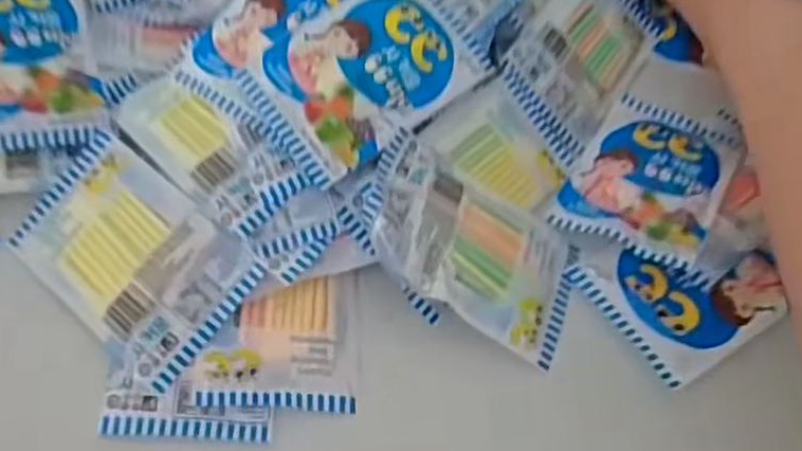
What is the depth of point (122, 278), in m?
0.325
